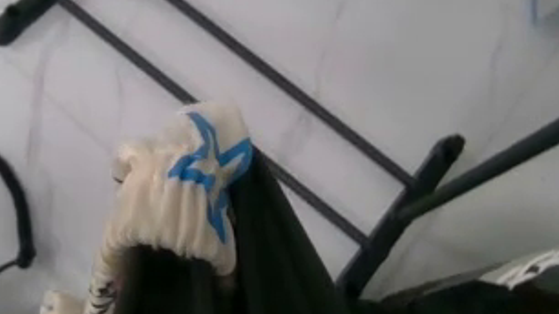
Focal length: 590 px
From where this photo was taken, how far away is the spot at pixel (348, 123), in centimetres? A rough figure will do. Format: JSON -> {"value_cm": 110}
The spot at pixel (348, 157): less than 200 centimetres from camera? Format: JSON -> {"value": true}
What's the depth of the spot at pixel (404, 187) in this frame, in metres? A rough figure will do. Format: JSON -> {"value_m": 1.08}
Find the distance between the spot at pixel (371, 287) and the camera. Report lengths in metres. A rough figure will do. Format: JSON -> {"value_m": 1.00}
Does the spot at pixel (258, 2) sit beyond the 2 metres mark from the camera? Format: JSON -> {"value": false}
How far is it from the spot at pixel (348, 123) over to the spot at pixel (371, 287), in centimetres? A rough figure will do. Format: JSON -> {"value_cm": 29}
